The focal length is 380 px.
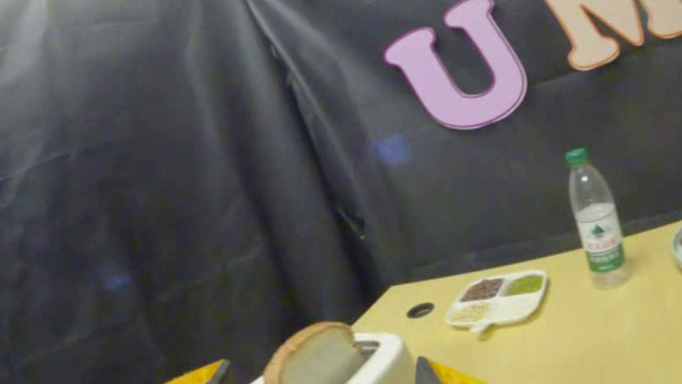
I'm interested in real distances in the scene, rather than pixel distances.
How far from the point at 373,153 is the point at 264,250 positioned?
16.95 inches

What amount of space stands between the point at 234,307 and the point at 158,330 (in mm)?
184

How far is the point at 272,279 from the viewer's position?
0.867 m

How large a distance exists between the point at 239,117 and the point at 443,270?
73.2 centimetres

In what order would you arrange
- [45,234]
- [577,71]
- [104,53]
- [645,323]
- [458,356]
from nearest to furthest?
1. [645,323]
2. [458,356]
3. [45,234]
4. [577,71]
5. [104,53]

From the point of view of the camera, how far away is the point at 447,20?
2.661 ft

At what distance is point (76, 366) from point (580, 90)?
121.9cm

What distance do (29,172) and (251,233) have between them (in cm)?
54.7

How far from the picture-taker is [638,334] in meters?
0.318

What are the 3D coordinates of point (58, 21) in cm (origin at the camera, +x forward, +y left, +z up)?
(72.8, 77.5, 57.2)

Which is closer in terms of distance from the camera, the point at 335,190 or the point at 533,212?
the point at 533,212

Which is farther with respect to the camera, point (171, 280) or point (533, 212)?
point (533, 212)

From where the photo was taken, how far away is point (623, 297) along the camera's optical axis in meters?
0.406

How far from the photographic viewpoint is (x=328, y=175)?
3.589 feet

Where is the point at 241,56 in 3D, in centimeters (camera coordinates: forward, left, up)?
(107.5, 30.3, 48.6)

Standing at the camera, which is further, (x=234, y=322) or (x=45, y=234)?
(x=234, y=322)

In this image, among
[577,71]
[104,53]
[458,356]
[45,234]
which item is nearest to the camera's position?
[458,356]

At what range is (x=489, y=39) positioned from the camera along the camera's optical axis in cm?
76.7

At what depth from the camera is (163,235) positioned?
2.452ft

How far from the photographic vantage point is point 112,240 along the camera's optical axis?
2.199 ft

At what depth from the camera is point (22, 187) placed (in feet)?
1.881

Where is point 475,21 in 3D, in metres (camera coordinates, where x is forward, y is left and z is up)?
(0.769, -0.315, 0.465)
